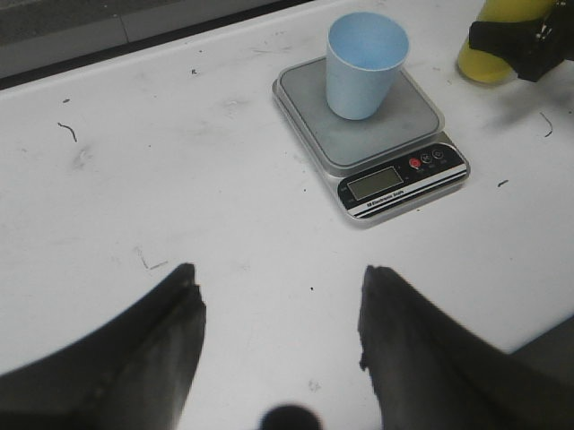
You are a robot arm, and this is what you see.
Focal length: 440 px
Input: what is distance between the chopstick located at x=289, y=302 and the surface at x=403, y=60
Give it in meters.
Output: chopstick not visible
Input: scale visible?
Output: yep
